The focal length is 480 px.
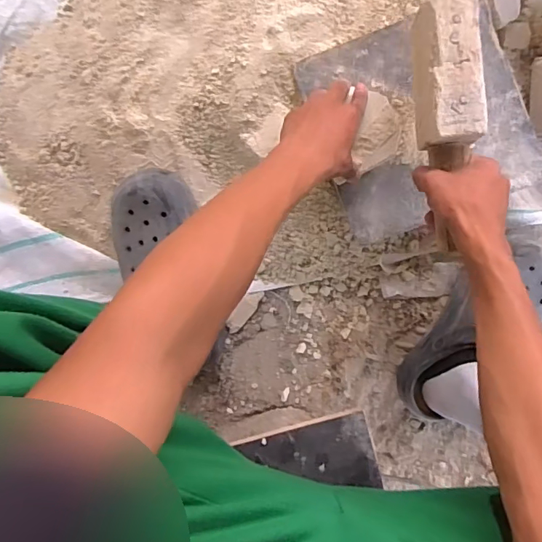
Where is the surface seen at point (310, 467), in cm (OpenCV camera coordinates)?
(4.5, 22.2, 55.3)

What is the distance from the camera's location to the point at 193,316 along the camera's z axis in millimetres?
282

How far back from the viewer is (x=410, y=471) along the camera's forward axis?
2.216 ft

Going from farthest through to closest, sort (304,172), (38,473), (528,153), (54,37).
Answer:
(54,37), (528,153), (304,172), (38,473)

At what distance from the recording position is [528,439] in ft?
1.11

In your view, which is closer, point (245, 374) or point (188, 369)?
point (188, 369)

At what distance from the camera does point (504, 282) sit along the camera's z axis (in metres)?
0.39

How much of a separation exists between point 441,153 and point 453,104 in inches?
2.17

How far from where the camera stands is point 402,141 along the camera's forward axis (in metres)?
0.56

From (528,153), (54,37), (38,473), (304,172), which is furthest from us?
(54,37)

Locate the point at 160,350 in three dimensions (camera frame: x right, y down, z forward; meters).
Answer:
(-0.059, 0.042, 0.263)

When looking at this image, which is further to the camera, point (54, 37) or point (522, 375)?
point (54, 37)

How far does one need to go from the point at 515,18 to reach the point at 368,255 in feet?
1.17

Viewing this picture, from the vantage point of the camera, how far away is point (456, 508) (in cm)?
43.1

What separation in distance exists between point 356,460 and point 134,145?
465 mm

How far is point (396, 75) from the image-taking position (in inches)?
21.96

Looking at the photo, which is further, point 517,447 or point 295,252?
point 295,252

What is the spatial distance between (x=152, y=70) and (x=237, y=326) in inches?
13.91

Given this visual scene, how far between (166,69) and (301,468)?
1.654 ft

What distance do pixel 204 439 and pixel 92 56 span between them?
491mm

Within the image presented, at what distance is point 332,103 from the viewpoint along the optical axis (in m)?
0.49

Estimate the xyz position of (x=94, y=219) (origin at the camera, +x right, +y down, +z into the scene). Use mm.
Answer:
(-239, -71, 656)

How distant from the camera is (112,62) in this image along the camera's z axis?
60.0 cm
